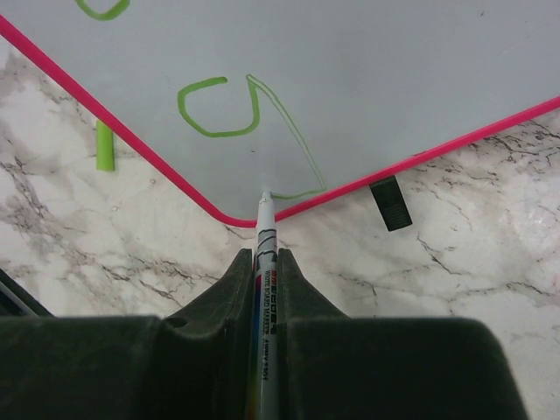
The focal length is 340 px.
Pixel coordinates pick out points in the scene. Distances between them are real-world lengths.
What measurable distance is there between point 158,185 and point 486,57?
8.60 inches

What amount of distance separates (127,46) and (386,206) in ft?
0.448

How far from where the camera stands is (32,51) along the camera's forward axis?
12.5cm

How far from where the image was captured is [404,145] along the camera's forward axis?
16.7cm

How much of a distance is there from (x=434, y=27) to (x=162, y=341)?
146 mm

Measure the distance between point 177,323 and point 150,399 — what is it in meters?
0.040

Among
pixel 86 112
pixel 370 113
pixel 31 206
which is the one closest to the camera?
pixel 370 113

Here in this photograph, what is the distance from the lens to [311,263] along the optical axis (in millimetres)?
214

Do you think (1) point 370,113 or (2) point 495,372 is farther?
(1) point 370,113

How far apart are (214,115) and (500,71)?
12.4 centimetres

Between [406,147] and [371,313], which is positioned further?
[371,313]

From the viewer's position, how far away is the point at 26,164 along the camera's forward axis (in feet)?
1.038

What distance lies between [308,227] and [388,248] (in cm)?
5.0

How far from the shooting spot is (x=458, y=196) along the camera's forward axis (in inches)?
7.30

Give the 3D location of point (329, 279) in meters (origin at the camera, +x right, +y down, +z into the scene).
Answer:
(0.029, 0.041, 0.209)

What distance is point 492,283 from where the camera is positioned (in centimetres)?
17.8

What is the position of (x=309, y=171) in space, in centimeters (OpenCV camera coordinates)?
(1.4, -2.0, 17.3)

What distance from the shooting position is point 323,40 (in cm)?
13.1

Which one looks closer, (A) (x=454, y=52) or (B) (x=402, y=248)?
(A) (x=454, y=52)

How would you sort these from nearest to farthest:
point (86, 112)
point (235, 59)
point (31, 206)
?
1. point (235, 59)
2. point (86, 112)
3. point (31, 206)

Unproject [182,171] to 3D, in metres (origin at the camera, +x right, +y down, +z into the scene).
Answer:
(-0.048, -0.019, 0.166)

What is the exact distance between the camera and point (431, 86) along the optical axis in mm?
147

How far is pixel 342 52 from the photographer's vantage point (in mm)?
134
